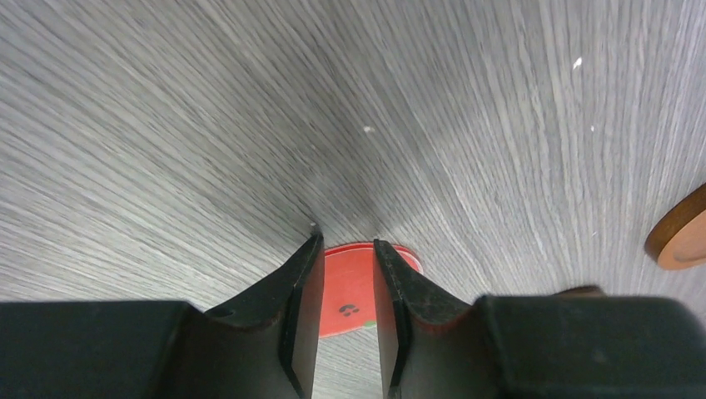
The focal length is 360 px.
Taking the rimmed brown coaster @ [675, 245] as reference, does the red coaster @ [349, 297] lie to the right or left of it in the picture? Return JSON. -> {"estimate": "left"}
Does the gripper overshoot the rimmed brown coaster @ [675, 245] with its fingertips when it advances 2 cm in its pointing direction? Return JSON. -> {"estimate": false}
